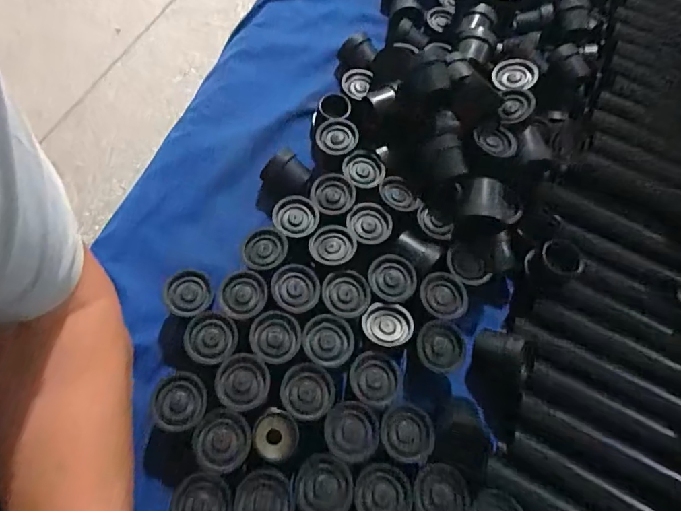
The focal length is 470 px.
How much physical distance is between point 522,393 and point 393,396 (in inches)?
3.80

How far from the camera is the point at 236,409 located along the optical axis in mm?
305

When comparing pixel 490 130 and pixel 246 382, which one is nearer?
pixel 246 382

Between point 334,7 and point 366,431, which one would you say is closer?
point 366,431

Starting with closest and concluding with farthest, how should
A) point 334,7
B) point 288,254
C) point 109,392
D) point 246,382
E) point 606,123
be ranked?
point 109,392 → point 246,382 → point 288,254 → point 606,123 → point 334,7

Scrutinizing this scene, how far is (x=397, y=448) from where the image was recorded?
314 millimetres

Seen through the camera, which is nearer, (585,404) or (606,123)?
(585,404)

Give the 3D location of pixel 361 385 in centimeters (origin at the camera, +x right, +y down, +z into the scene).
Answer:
(1.2, 8.6, 32.4)

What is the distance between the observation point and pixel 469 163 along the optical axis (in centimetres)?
37.0

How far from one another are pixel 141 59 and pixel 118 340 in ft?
4.460

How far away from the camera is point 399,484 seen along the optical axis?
0.307 metres

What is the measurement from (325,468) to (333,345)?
7.5 centimetres

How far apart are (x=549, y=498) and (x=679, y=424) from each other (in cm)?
11.5

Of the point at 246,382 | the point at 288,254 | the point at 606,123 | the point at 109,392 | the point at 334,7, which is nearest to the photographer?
the point at 109,392

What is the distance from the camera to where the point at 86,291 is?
26.8 centimetres

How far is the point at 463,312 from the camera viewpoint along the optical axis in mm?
357

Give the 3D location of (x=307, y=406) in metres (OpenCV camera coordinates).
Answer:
(-0.023, 0.098, 0.314)

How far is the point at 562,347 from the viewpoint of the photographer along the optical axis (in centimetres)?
37.4

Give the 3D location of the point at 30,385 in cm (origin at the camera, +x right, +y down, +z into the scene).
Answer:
(-16.9, 7.1, 24.7)

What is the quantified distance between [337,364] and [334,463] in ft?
0.195

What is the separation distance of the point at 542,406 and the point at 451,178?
0.574ft

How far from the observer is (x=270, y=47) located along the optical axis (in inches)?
18.36

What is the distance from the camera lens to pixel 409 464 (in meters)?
0.312
